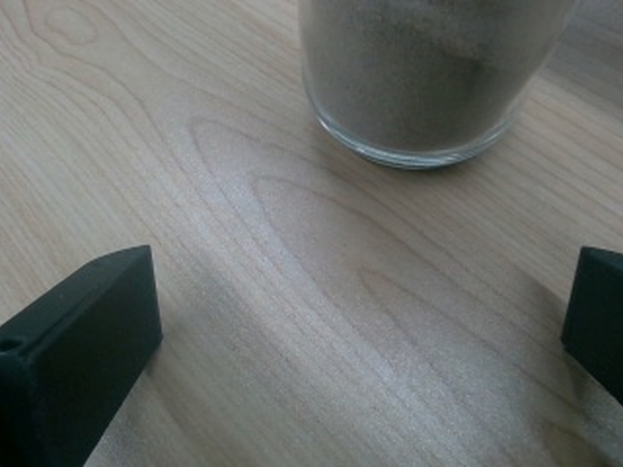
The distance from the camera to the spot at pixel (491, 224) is 0.10 m.
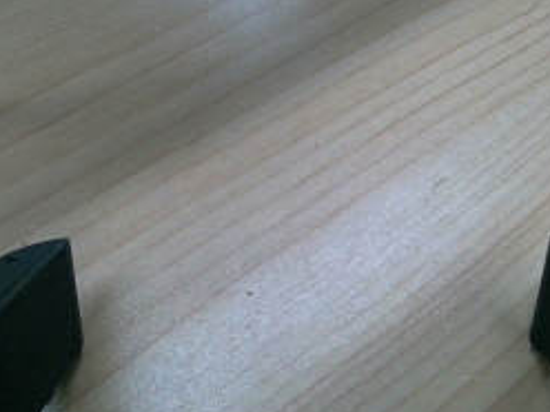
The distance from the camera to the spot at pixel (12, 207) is 0.15 m.
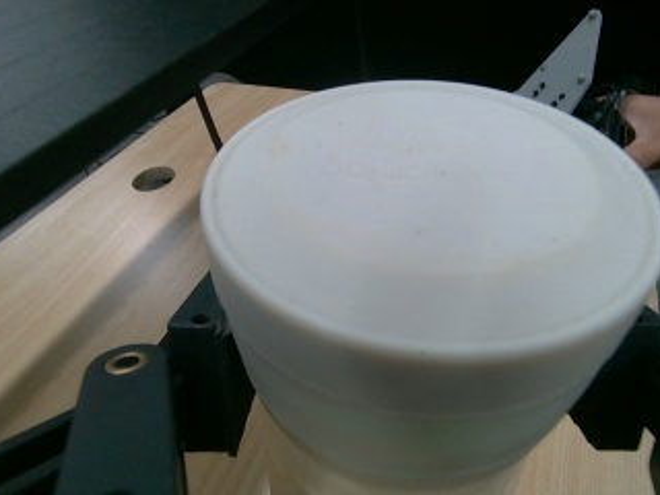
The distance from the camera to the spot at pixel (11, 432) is 0.33 m.
